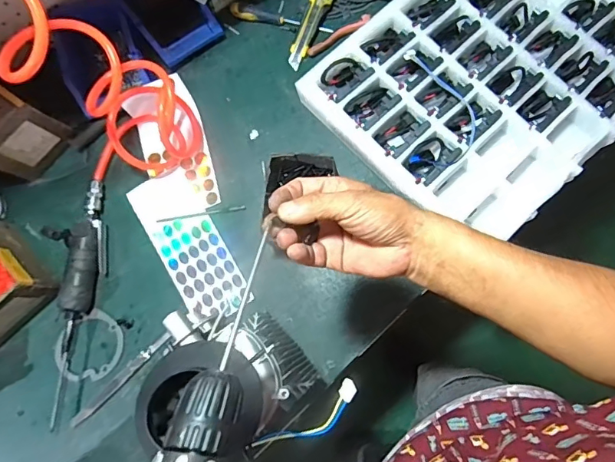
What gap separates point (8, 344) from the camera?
81.4 centimetres

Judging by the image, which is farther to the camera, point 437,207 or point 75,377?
point 75,377

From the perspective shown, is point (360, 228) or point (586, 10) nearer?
point (360, 228)

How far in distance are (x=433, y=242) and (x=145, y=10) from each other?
755 millimetres

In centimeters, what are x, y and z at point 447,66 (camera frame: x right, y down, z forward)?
(24.0, -28.0, 73.4)

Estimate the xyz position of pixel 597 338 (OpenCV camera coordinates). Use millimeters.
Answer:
(238, 87, 348)

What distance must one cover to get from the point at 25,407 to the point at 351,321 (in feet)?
1.634

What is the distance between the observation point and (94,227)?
81.2 centimetres

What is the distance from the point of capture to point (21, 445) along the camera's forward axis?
801mm

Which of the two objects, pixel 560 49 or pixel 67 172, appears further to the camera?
pixel 67 172

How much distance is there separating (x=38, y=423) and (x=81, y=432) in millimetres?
67

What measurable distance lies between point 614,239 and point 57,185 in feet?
5.396

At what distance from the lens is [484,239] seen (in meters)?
0.388

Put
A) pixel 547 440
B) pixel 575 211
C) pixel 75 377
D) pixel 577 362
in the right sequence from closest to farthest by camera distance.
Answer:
pixel 547 440 < pixel 577 362 < pixel 75 377 < pixel 575 211

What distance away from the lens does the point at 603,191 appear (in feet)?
4.831

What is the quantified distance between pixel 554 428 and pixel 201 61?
2.612 feet

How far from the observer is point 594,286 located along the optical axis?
0.348 meters

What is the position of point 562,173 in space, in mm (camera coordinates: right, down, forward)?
(411, -92, 675)

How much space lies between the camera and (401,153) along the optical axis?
71.6 centimetres

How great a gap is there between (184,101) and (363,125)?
30.7 cm

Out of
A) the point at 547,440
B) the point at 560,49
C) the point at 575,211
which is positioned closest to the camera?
the point at 547,440

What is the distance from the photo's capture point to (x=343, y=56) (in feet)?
2.504

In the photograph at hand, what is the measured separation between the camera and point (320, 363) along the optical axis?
750 mm
